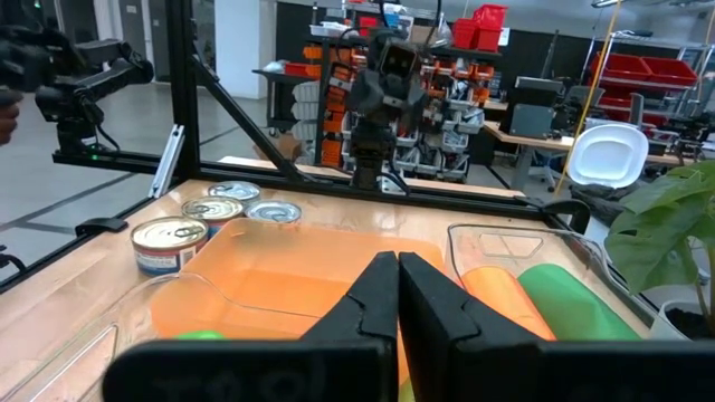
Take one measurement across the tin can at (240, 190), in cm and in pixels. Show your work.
Real size ≈ 8.3 cm
Edge pixels: (213, 184), (260, 196)
Size in the image = sqrt((260 - 213)^2 + (196 - 184)^2) = 49 px
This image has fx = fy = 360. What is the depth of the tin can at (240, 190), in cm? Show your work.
Depth = focal length * real size / size in the image = 360 * 8.3 / 49 = 61.0 cm
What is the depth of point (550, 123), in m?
2.093
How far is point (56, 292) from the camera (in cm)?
36.9
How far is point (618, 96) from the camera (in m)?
3.553
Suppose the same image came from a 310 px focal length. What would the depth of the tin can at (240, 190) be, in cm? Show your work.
Depth = focal length * real size / size in the image = 310 * 8.3 / 49 = 52.5 cm
